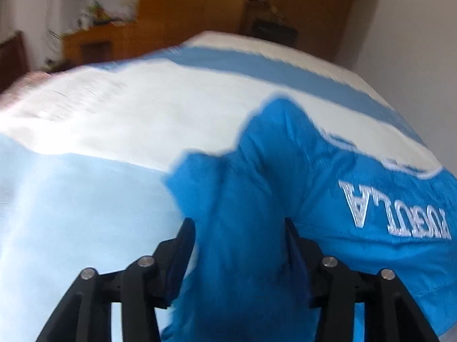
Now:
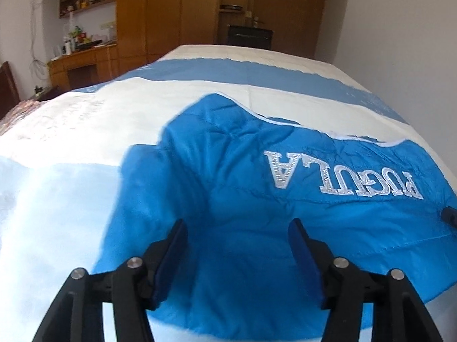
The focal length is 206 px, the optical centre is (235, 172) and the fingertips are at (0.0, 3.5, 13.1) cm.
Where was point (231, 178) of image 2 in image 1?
[314, 213]
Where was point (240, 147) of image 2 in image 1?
[320, 175]
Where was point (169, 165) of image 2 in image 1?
[270, 195]
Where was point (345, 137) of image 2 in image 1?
[391, 166]
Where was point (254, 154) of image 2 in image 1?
[331, 184]
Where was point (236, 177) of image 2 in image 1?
[321, 213]
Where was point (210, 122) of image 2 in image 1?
[293, 140]
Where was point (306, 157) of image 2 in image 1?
[375, 192]
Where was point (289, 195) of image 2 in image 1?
[365, 236]
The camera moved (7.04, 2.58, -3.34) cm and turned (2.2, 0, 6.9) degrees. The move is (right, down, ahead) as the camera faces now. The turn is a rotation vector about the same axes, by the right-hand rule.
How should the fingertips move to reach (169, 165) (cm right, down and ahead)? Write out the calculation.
Match in image 1: (270, 195)
Lens distortion: small
Without the rotation = (270, 195) rotated by (-2.2, 0, -6.9) degrees = (273, 199)
Disparity in x = 273 - 169 = 104 px
Pixels from centre = 273 - 235 = 38 px
Depth = (focal length * move right - pixels from centre * move ahead) / disparity = (206 * 7.04 - 38 * (-3.34)) / 104 = (1450.24 - (-126.92)) / 104 = 1577.16 / 104 = 15.2 cm
Right of the camera: about -5.1 cm
Down from the camera: about -0.5 cm
Offset = (right, down, depth) - fingertips = (-5.1, -0.5, 15.2) - (0.0, 3.5, 13.1) = (-5.1, -4.0, 2.1) cm
Between the fingers? no
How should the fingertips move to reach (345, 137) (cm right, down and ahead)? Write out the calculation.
Match in image 1: (391, 166)
Lens distortion: too large to triangulate
Depth by eye: about 28.3 cm
Right of the camera: about 17.0 cm
Down from the camera: about -5.4 cm
Offset = (right, down, depth) - fingertips = (17.0, -5.4, 28.3) - (0.0, 3.5, 13.1) = (17.0, -8.9, 15.2) cm
Between the fingers? no
